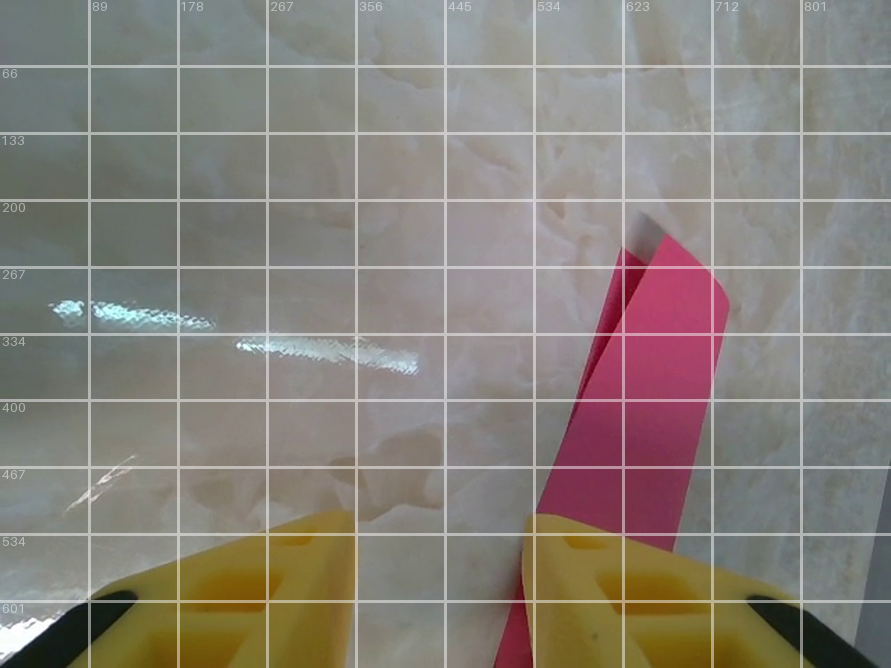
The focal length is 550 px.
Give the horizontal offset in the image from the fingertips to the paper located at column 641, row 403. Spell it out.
Ninety millimetres right

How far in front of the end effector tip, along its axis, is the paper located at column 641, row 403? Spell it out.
One hundred thirty-nine millimetres

